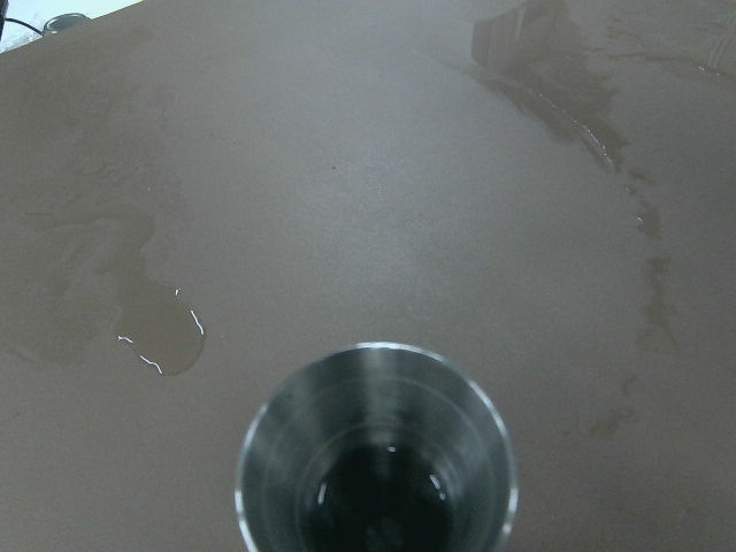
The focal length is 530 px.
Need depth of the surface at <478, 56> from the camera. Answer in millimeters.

400 millimeters

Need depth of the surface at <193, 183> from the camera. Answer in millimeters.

323 millimeters

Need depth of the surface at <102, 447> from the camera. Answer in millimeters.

218 millimeters

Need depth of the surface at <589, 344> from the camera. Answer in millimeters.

237 millimeters

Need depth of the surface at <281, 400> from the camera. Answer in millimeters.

99 millimeters

